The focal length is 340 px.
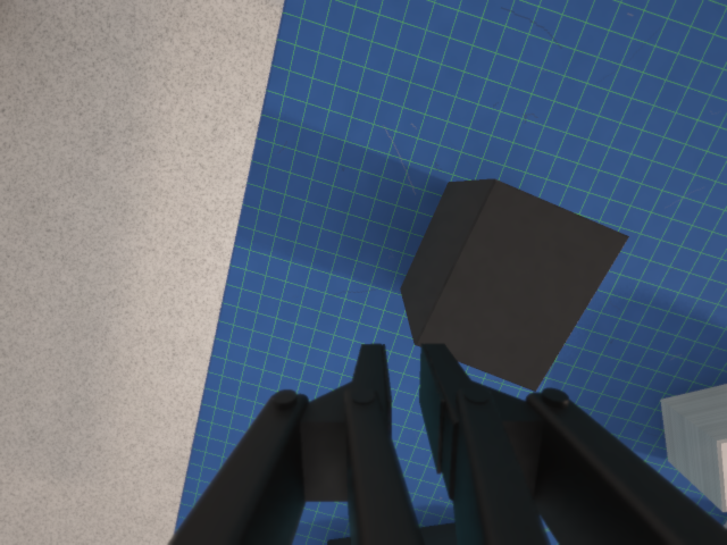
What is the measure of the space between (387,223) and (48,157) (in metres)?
1.287

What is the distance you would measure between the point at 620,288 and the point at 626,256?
0.021 m

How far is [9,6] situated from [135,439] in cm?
137.7

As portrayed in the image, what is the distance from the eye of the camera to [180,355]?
3.819 ft

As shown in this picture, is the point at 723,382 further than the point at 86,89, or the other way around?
the point at 86,89

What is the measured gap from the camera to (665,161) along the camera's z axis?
19.7 centimetres

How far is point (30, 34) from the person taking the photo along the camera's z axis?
940 millimetres

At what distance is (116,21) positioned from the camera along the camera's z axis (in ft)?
3.038

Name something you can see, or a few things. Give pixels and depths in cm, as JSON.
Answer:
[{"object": "box", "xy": [504, 278], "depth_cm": 13.3}]

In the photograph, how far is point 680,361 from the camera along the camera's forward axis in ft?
0.741

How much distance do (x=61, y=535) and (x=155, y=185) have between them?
147.9cm

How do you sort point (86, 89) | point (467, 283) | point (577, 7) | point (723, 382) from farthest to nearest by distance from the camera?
1. point (86, 89)
2. point (723, 382)
3. point (577, 7)
4. point (467, 283)

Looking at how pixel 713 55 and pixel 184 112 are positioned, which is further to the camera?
pixel 184 112

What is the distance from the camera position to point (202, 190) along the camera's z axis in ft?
3.372

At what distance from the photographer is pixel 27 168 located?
1.028 meters

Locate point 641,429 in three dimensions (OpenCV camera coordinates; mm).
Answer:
(194, 110, 239)

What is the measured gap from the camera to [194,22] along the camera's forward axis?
92.1cm

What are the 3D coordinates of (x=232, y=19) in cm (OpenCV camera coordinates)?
(-35.1, -67.7, 91.7)
